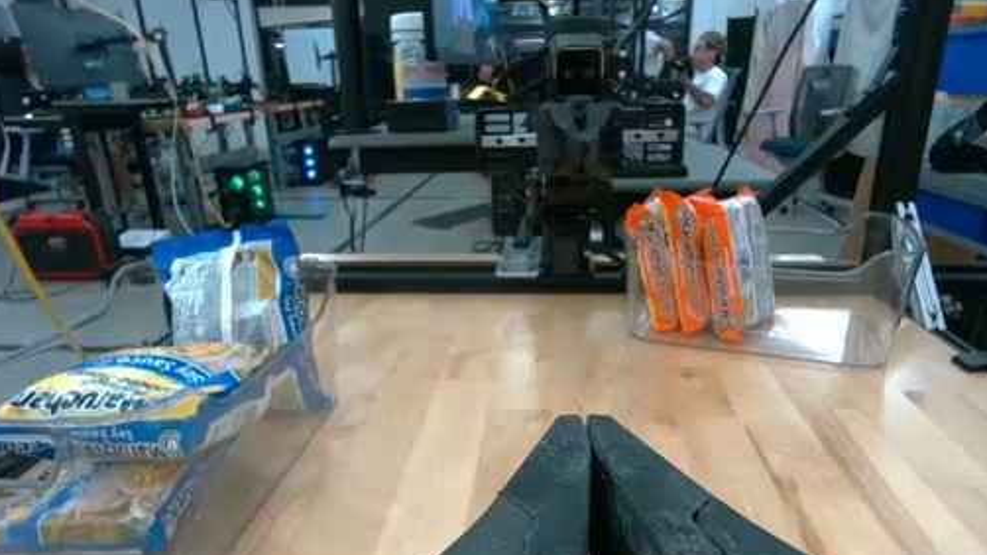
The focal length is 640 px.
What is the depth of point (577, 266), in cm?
75.2
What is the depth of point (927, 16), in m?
0.620
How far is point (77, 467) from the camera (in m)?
0.343
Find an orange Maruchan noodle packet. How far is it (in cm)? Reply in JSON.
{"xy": [647, 231], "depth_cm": 59.4}
